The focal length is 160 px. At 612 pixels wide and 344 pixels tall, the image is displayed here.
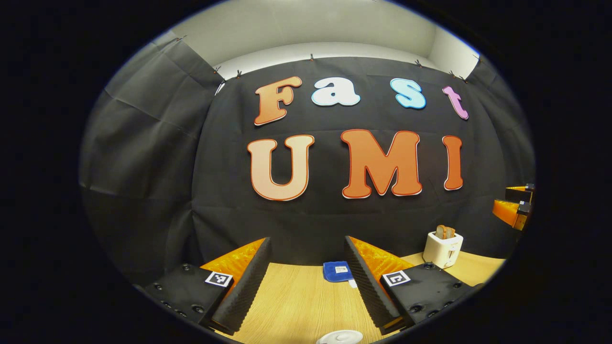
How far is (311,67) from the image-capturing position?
72.1cm

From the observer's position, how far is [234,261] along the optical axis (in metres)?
0.09

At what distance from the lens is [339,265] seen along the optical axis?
56.2 centimetres

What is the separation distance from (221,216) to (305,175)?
47.1 centimetres

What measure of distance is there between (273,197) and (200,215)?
41.8 centimetres

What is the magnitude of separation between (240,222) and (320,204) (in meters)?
0.40

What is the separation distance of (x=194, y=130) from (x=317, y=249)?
3.057 ft

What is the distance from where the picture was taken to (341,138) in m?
0.62

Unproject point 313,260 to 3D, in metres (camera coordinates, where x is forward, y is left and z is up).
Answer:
(0.625, -0.037, -0.463)

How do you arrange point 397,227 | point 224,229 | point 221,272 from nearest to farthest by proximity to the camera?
point 221,272 < point 397,227 < point 224,229

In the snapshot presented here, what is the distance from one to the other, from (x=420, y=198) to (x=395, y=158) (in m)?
0.22

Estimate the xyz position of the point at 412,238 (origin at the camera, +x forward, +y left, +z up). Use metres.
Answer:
(0.498, -0.470, -0.321)

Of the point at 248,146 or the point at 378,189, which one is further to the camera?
the point at 248,146

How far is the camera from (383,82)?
2.064ft

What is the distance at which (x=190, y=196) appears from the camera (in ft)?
1.98

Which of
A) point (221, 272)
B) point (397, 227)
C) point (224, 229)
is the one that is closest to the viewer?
point (221, 272)

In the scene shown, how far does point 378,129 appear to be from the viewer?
58.8 cm

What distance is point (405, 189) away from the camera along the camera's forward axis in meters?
0.53

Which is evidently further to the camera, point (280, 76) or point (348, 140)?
point (280, 76)

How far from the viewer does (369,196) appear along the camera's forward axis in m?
0.58

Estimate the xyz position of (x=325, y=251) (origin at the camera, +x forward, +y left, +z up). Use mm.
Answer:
(612, -92, -397)

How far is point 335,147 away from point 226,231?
691mm

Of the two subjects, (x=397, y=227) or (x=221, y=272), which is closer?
(x=221, y=272)
